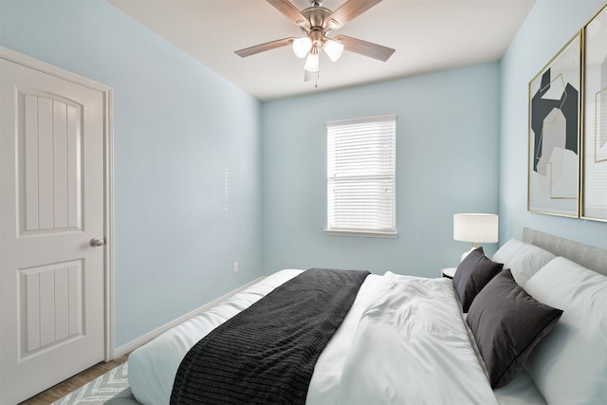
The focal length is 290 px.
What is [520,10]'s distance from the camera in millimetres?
2260

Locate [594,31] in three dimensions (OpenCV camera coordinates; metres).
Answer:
(1.42, -0.83, 1.41)

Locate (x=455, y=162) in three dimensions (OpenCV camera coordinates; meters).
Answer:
(1.73, -0.45, 3.29)

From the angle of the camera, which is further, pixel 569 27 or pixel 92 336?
pixel 92 336

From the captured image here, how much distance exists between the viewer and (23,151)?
1.73 meters

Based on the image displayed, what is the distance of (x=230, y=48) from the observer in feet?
9.23

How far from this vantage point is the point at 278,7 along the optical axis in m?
1.81

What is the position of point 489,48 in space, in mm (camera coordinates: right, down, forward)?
(1817, -1498, 2828)

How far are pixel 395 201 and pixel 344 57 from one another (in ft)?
5.69

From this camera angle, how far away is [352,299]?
71.9 inches

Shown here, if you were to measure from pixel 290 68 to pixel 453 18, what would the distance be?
1.60 meters

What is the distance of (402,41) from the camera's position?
266 centimetres

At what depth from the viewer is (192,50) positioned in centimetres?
286

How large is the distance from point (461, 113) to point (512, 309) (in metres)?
2.73

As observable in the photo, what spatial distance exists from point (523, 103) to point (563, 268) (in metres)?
1.72

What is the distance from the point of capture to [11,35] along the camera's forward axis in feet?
5.53

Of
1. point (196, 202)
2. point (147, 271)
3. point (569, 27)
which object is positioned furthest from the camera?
point (196, 202)

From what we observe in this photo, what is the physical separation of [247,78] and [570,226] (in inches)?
129

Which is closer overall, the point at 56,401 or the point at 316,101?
the point at 56,401

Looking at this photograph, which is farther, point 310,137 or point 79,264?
point 310,137

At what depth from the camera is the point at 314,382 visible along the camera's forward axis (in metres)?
1.05

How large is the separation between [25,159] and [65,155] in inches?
8.9

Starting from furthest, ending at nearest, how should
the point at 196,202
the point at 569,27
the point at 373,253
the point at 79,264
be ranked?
the point at 373,253 → the point at 196,202 → the point at 79,264 → the point at 569,27
